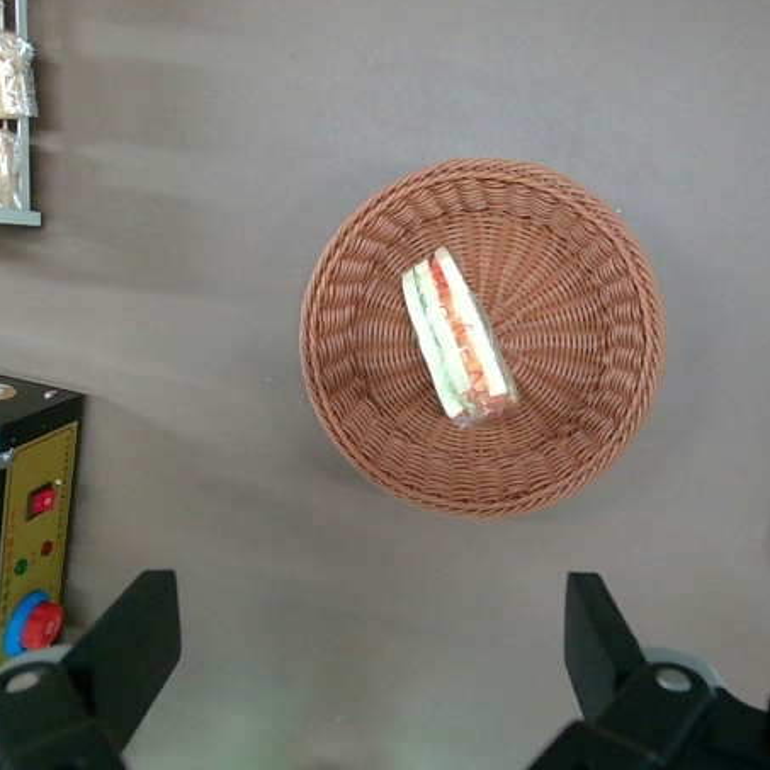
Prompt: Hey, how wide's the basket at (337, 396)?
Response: Roughly 29.4 centimetres.

